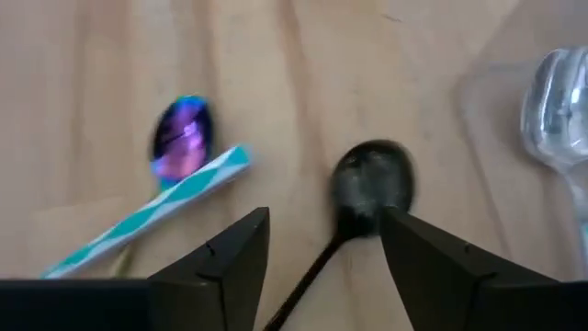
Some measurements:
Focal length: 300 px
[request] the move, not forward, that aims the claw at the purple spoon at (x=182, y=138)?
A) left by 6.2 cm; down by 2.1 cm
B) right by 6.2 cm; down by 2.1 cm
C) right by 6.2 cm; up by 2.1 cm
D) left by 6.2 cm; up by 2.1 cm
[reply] D) left by 6.2 cm; up by 2.1 cm
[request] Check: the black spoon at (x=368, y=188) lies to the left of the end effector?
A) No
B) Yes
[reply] A) No
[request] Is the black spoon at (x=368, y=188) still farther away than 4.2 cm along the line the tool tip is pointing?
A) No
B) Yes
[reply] A) No
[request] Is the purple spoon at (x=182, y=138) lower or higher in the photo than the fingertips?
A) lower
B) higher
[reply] B) higher
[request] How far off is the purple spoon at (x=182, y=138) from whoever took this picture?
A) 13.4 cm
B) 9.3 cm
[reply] A) 13.4 cm
